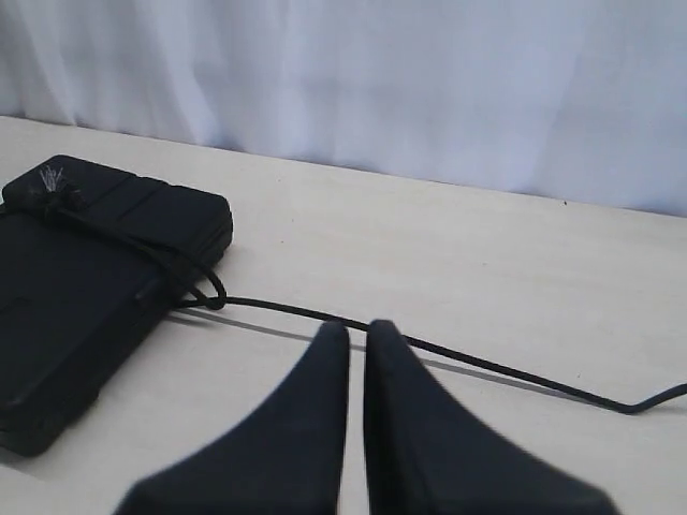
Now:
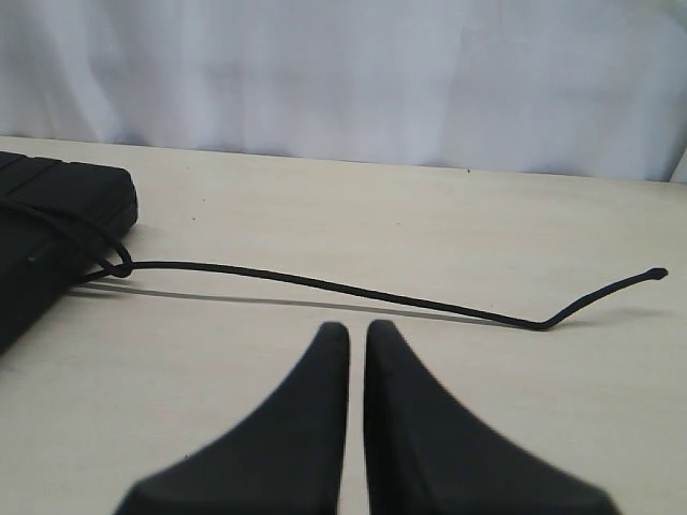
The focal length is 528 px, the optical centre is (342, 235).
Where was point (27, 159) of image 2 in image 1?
[136, 178]
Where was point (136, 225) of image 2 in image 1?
[230, 247]
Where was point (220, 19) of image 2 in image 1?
[322, 35]
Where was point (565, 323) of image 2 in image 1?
[659, 408]
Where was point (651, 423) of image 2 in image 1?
out of view
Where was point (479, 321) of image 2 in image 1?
[562, 395]
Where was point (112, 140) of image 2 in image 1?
[209, 143]
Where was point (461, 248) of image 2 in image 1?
[549, 301]
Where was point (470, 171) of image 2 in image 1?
[567, 203]
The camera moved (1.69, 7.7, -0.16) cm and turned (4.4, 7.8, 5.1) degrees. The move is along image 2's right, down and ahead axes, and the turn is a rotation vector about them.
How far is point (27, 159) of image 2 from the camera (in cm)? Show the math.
In image 1: (136, 178)
Lens distortion: small
Corrected for the turn = (136, 178) rotated by (-4.4, -7.8, -5.1) degrees = (46, 239)
Disparity in y = 239 - 159 = 80 px
Pixels from centre = 239 - 235 = 4 px
Depth = (focal length × move down - pixels from centre × move ahead) / disparity = (528 × 7.7 - 4 × (-0.16)) / 80 = (4065.6 - (-0.64)) / 80 = 4066.24 / 80 = 50.8 cm
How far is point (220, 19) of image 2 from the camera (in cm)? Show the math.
In image 1: (322, 35)
Lens distortion: small
Corrected for the turn = (322, 35) rotated by (-4.4, -7.8, -5.1) degrees = (235, 83)
Disparity in y = 83 - 19 = 64 px
Pixels from centre = 83 - 235 = -152 px
Depth = (focal length × move down - pixels from centre × move ahead) / disparity = (528 × 7.7 - (-152) × (-0.16)) / 64 = (4065.6 - 24.32) / 64 = 4041.28 / 64 = 63.1 cm
